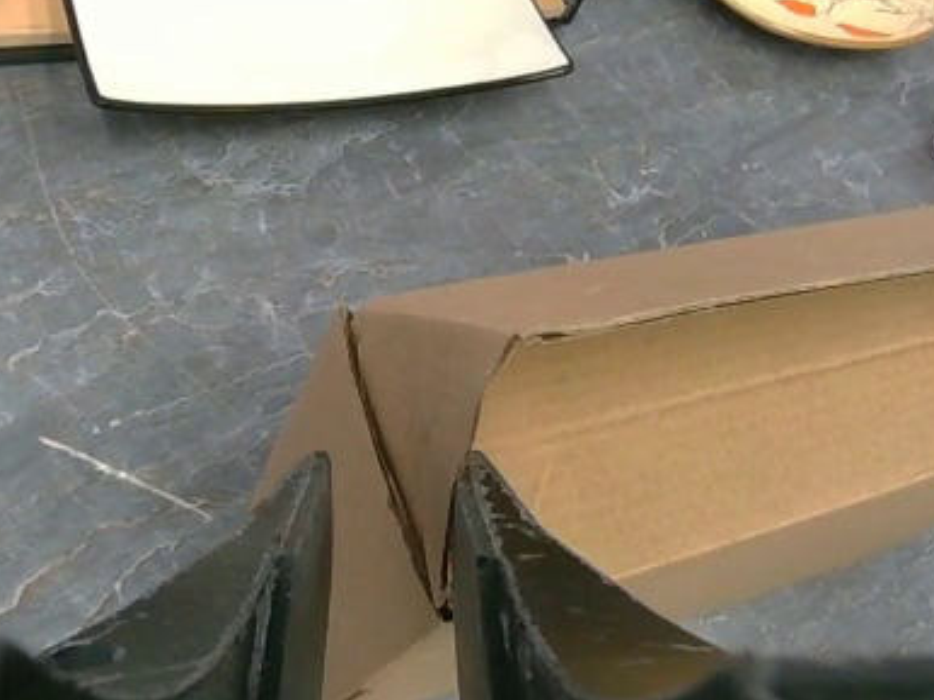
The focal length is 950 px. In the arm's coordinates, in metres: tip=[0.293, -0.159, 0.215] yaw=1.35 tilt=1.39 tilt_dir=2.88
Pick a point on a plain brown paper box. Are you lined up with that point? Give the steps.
Plain brown paper box: pixel (739, 415)
Where the gripper would land if lowered vertically: (380, 492)
Offset right in the picture: about 0.079 m
Offset up in the picture: about 0.028 m
Picture right, in the arm's axes = (cos(yaw), sin(yaw)) = (cos(1.35), sin(1.35)) = (0.219, 0.976)
Picture up, in the arm's axes = (-sin(yaw), cos(yaw)) = (-0.976, 0.219)
Move = offset right * picture right + offset up * picture up = 0.079 * (0.219, 0.976) + 0.028 * (-0.976, 0.219) = (-0.010, 0.083) m
Target = tip + move = (0.293, -0.159) + (-0.010, 0.083) = (0.283, -0.076) m
Distance to move = sqrt((-0.010)^2 + 0.083^2) = 0.084 m
Lined up (within 0.02 m)? 0.084 >= 0.02, so no
